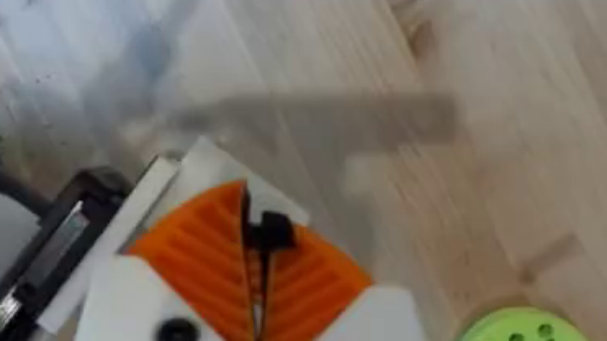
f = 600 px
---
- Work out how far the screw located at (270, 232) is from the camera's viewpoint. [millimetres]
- 161 mm
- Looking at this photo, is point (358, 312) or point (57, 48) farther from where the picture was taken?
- point (57, 48)
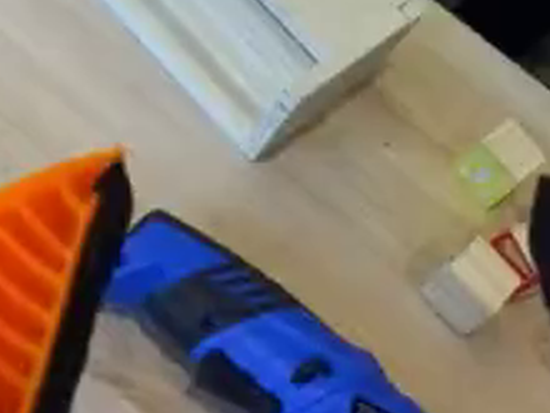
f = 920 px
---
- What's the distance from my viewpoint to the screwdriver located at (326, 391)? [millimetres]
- 348 mm
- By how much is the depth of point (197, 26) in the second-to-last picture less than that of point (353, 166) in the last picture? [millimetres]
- 81 mm
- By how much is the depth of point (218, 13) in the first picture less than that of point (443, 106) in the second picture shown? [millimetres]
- 130 mm
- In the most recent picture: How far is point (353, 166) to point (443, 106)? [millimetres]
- 82 mm
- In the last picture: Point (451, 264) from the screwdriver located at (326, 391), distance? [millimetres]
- 102 mm
